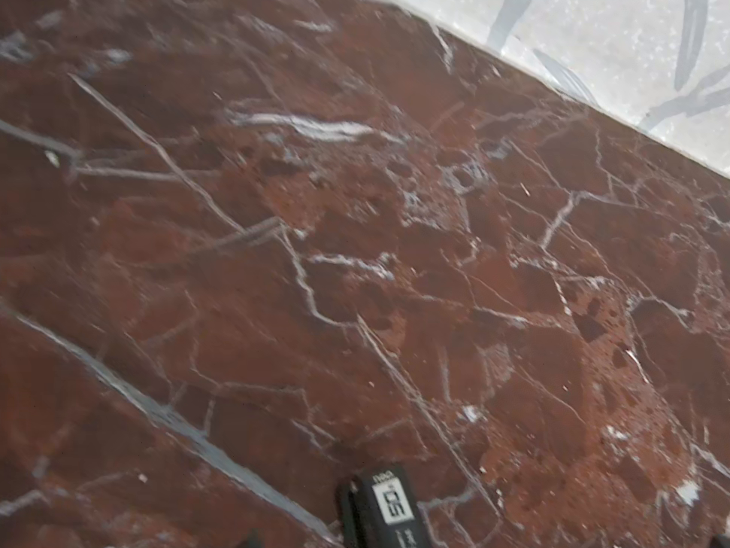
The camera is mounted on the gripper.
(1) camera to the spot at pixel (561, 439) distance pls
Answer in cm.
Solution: Around 32.0 cm.
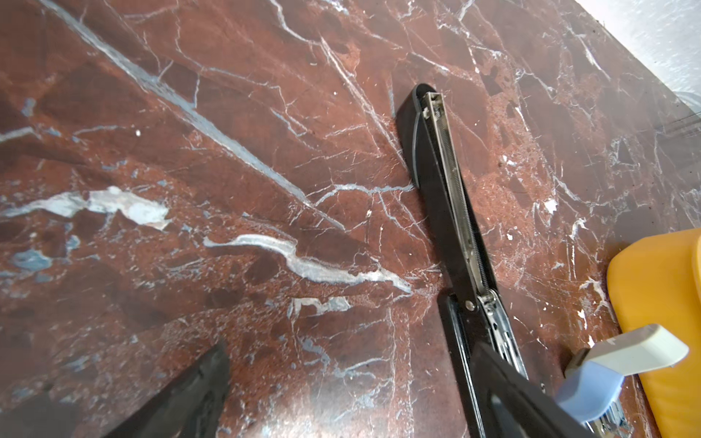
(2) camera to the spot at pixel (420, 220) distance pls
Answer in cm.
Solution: Around 18.2 cm.
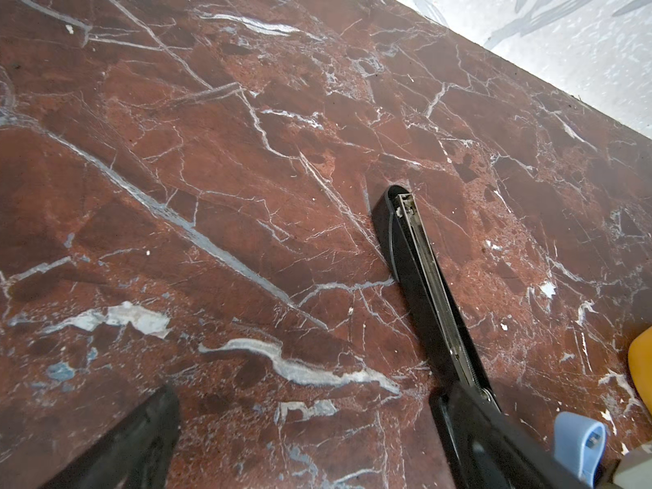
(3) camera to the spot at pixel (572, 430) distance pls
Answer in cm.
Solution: Around 16.8 cm.
